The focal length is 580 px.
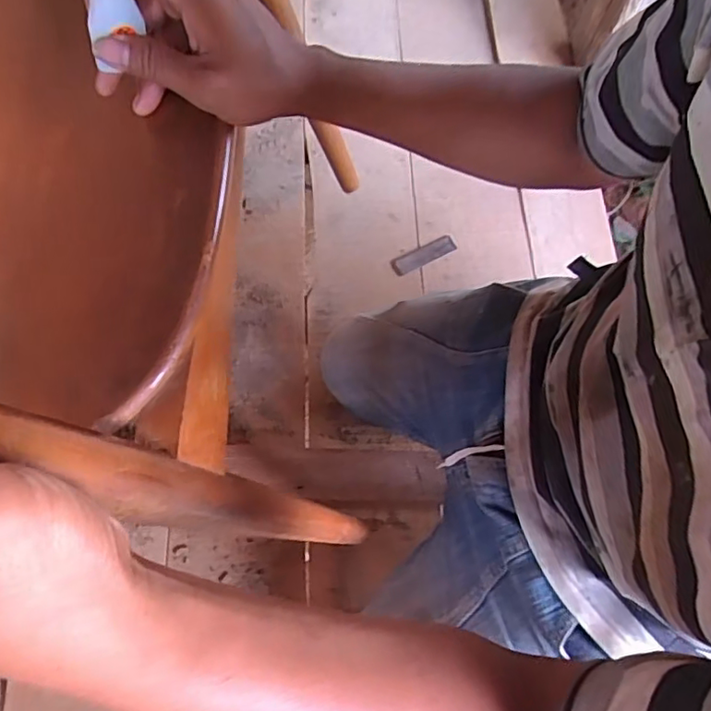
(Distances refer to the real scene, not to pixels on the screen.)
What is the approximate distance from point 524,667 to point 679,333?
19.6cm

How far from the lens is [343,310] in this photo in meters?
0.974

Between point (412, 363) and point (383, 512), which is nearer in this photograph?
point (412, 363)

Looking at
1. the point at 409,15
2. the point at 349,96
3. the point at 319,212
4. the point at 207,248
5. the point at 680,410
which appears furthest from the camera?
the point at 409,15

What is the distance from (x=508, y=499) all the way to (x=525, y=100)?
34.2 centimetres

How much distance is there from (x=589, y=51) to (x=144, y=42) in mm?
1072

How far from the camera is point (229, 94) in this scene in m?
0.351

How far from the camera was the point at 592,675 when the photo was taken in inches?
11.14

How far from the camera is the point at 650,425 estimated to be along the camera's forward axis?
0.333 metres

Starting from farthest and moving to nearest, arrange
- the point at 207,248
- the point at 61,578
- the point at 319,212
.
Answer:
the point at 319,212
the point at 207,248
the point at 61,578

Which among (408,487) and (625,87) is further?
(408,487)

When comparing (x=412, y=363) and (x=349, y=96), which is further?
(x=412, y=363)

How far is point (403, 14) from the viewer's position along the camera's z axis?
1.258m

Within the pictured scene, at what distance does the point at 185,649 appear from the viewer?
19.7 cm

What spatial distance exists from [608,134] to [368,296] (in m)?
0.616

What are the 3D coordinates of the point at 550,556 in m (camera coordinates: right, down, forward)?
(0.171, 0.176, 0.505)

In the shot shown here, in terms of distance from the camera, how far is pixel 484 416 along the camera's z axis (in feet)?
1.905

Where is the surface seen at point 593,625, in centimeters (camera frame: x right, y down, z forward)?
(20.1, 22.8, 48.7)

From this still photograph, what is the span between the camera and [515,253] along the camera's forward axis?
99.6 cm

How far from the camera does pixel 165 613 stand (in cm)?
19.5

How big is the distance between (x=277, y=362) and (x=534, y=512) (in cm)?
51.3

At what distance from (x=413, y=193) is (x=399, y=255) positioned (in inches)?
4.74

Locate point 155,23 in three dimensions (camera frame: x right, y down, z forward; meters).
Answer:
(-0.124, -0.206, 0.358)
